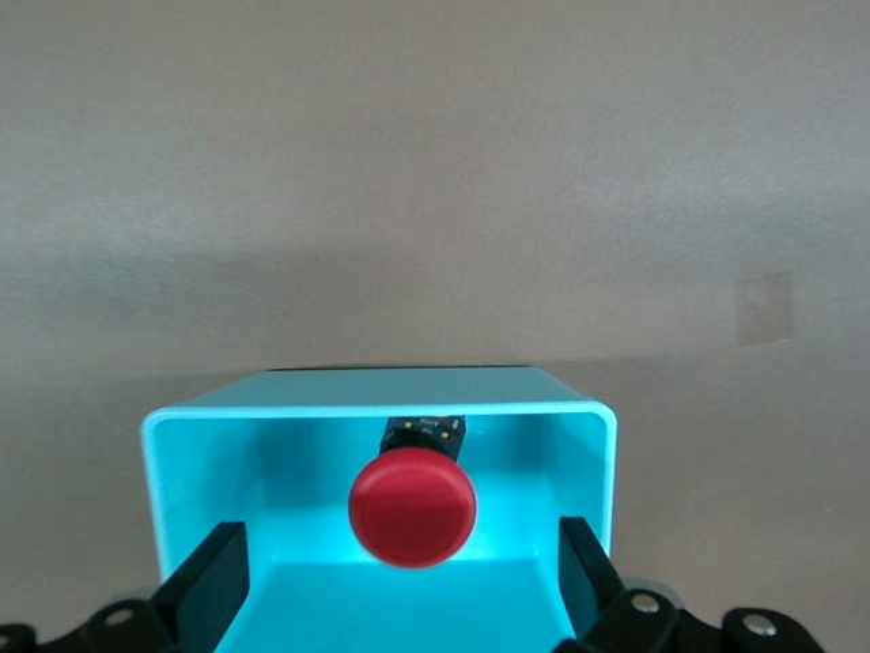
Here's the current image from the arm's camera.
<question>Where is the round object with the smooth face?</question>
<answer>In the open box</answer>
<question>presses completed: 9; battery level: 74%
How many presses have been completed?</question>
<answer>9 presses have been completed.</answer>
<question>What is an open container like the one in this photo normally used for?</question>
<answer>It is normally used for holding or storing things.</answer>
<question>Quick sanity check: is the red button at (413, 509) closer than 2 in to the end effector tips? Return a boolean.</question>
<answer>True</answer>
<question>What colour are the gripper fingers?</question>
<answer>Black</answer>
